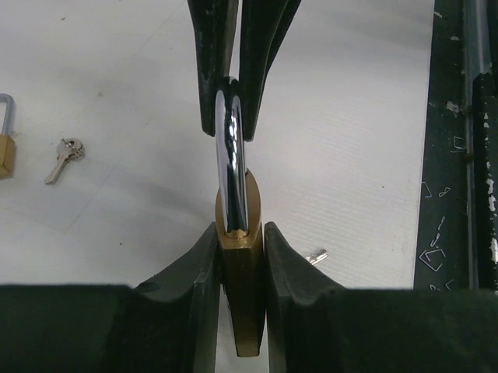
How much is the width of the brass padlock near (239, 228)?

16 mm

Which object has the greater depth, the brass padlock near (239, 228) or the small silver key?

the small silver key

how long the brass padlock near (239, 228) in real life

105 mm

